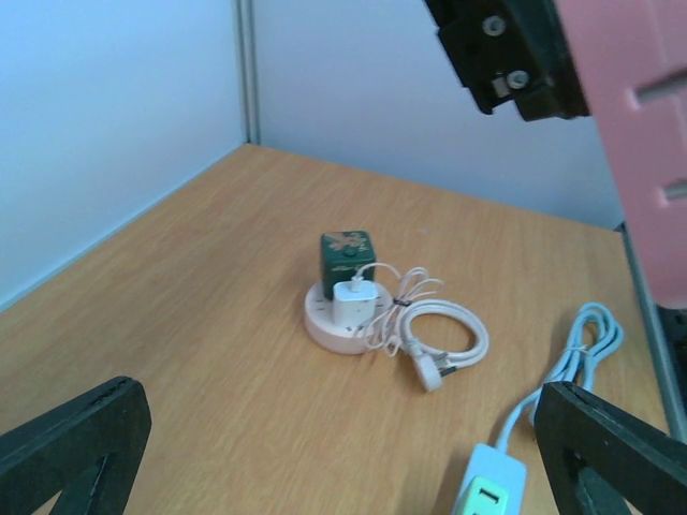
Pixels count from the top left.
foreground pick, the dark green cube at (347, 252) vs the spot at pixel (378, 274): The dark green cube at (347, 252).
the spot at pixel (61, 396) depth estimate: 397 mm.
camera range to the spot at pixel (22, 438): 66 mm.
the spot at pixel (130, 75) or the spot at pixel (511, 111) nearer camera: The spot at pixel (130, 75).
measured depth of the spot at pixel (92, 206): 574 mm.
